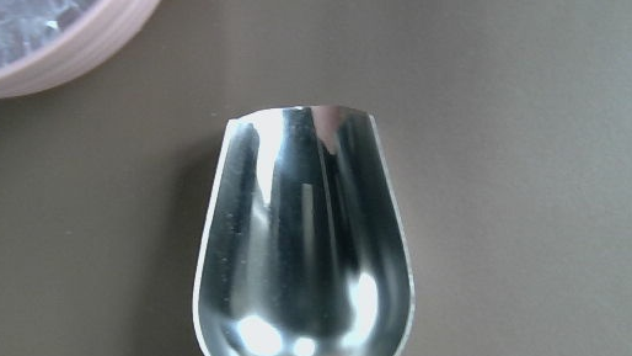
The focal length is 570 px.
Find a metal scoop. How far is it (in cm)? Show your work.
Pixel: (303, 295)
Edge pixels: (194, 323), (410, 323)
Size in pixels = 410 − 194 = 216 px
True size ≈ 10.5 cm
Depth = focal length × true size / size in pixels = 570 × 10.5 / 216 = 27.7 cm
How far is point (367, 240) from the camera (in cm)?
27.5
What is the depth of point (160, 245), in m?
0.309
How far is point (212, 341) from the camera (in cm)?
27.8
